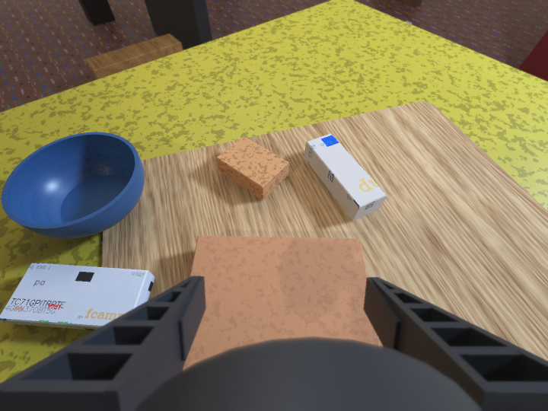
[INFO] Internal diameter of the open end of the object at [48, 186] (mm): 87
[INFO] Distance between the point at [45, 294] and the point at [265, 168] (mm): 177
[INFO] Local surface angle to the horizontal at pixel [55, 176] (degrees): 61
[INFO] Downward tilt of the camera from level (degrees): 56
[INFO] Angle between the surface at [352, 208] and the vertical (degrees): 0
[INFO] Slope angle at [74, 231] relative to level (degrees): 83
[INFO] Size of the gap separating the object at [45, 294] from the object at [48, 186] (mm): 18
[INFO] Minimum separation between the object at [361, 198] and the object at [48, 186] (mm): 142
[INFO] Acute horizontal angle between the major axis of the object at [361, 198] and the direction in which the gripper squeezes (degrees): 64
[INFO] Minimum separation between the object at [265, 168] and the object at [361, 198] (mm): 25
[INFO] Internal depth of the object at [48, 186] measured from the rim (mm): 34
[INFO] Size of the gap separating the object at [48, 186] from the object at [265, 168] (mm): 59
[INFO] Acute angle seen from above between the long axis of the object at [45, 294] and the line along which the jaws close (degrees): 4
